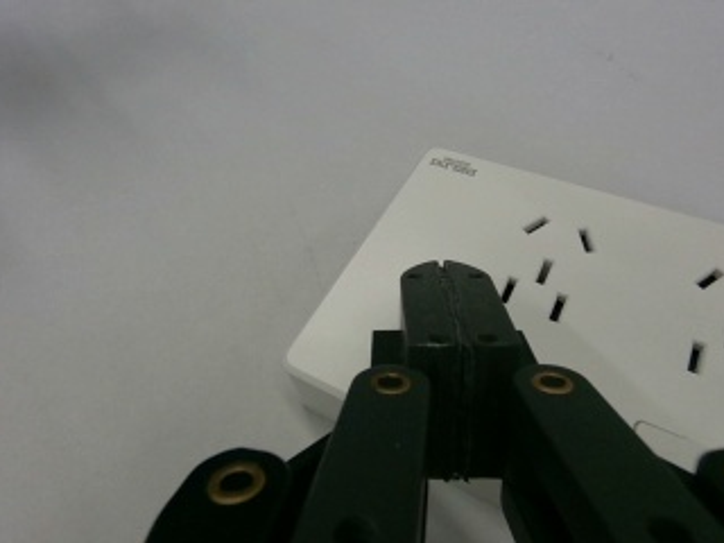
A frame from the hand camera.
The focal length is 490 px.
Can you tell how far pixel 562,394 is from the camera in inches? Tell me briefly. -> Pixel 562,394 sits about 2.3 inches away.
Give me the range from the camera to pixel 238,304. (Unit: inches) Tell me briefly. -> 6.4 inches from the camera.
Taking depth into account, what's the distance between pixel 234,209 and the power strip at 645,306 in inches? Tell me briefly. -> 5.6 inches
